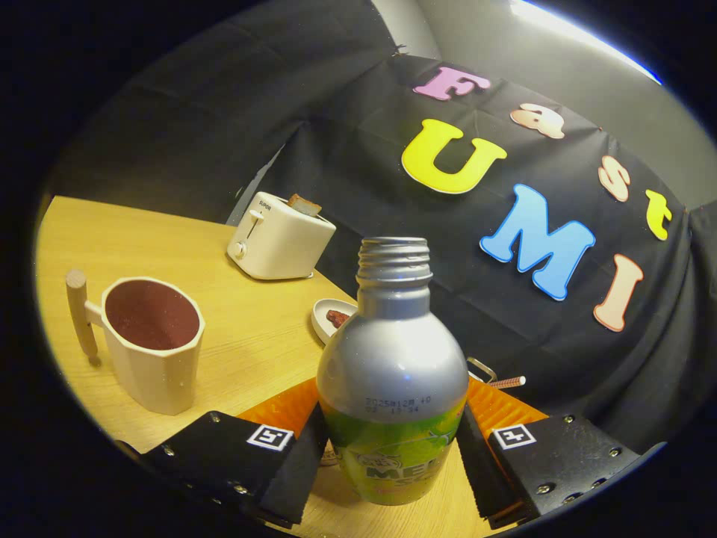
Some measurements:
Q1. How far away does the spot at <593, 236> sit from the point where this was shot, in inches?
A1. 19.2

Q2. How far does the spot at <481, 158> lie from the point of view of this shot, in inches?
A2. 24.8

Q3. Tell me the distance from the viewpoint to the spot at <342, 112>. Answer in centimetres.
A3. 81.8

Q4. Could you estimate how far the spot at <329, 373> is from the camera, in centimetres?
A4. 8.7

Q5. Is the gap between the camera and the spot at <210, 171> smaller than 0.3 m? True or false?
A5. False.

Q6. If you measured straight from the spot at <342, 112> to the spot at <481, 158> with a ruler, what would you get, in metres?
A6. 0.603

